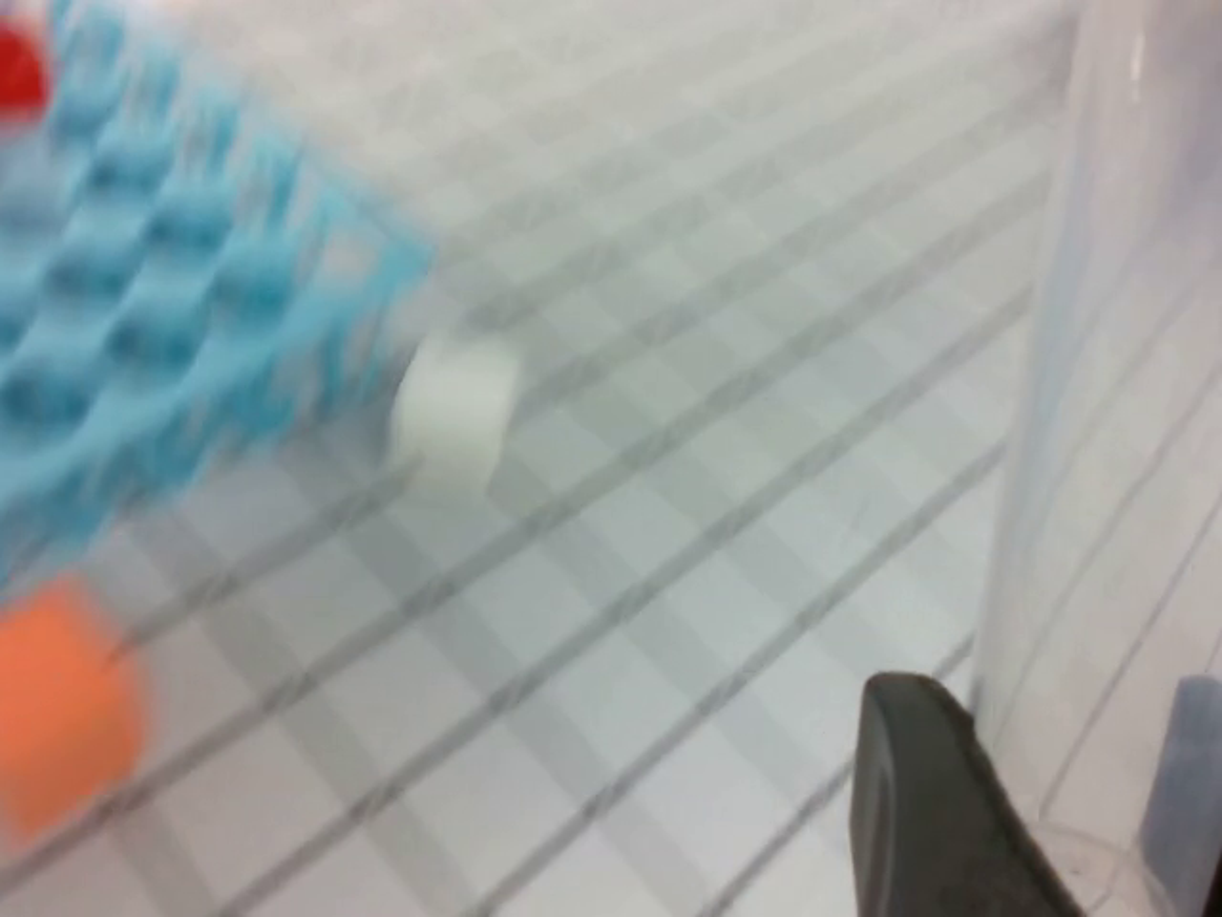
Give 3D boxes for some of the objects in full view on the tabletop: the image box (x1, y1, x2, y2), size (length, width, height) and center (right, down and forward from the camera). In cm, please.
white plastic cap: [390, 340, 519, 497], [7.3, 3.6, 2.9], [-5.0, -2.5, 39.9] cm

